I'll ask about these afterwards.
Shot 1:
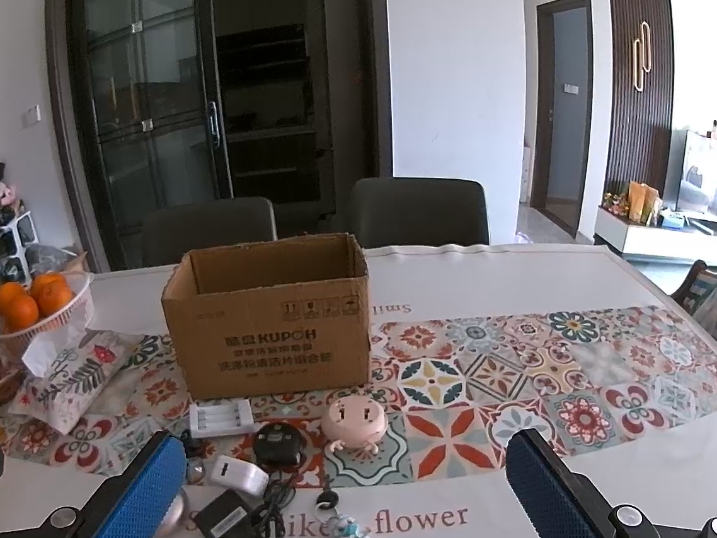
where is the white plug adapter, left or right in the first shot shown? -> left
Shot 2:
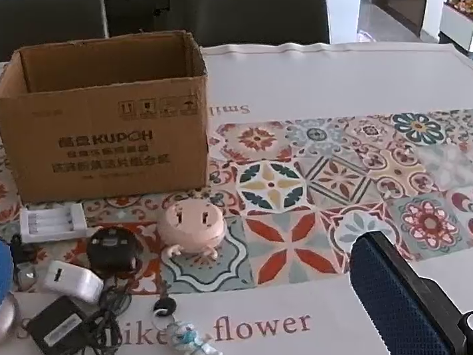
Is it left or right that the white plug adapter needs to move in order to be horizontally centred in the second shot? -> right
